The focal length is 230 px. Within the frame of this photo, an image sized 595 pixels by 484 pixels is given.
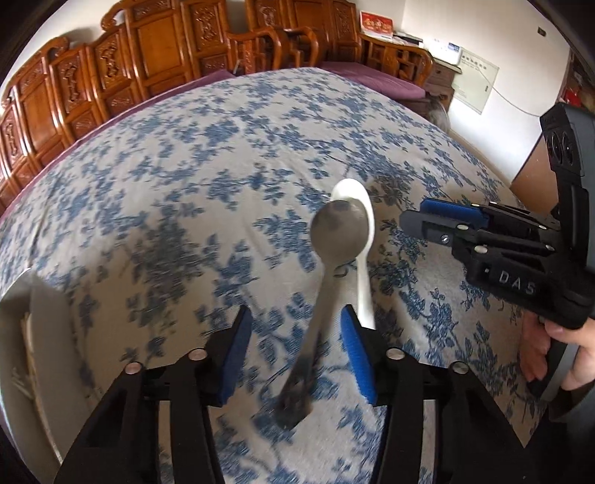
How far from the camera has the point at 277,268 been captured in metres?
0.160

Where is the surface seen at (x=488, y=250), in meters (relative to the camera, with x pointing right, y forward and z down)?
(0.092, 0.082, -0.001)

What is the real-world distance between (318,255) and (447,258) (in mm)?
115

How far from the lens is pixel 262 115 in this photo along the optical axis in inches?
11.32

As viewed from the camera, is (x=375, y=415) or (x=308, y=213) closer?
(x=375, y=415)

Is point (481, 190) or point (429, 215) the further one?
point (481, 190)

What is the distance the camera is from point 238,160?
224mm

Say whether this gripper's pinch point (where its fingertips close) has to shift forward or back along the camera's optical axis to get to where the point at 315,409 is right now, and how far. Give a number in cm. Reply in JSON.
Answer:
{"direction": "back", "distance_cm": 1.9}

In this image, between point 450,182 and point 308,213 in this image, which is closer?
point 308,213

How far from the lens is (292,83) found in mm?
382

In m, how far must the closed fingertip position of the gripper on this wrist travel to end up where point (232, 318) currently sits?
0.043

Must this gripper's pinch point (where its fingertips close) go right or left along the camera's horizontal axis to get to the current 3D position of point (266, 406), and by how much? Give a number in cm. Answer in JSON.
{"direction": "left", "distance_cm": 1.8}

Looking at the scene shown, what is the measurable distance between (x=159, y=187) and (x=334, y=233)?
18.6 centimetres

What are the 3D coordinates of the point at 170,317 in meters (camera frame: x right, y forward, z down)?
(-0.088, 0.137, 0.044)

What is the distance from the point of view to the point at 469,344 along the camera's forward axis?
0.128 m

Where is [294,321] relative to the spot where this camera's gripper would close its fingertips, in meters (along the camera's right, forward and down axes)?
(-0.001, 0.010, 0.008)

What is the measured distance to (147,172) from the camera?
220 millimetres

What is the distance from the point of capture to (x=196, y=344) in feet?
0.421

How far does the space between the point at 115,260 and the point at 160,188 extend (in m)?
0.090

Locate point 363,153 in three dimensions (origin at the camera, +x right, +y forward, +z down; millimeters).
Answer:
(77, 239, -115)

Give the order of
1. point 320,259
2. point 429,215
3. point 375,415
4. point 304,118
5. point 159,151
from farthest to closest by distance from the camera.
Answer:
point 304,118
point 159,151
point 320,259
point 429,215
point 375,415

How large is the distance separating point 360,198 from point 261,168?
107 millimetres

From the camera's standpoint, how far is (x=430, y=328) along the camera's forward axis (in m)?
0.137

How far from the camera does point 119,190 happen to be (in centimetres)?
20.5

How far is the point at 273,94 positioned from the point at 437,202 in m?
0.350

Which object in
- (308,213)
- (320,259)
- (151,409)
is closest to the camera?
(151,409)

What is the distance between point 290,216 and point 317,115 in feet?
0.665
